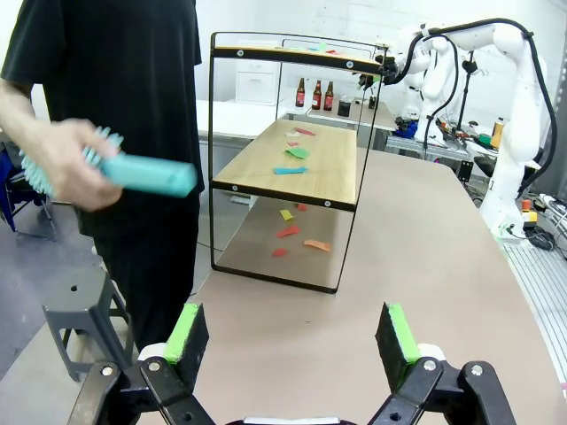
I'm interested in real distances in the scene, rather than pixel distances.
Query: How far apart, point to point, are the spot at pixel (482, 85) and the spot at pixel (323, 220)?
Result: My estimate is 344.7 cm.
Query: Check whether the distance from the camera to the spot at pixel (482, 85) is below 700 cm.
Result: yes
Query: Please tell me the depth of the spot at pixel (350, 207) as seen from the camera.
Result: About 41.7 cm.
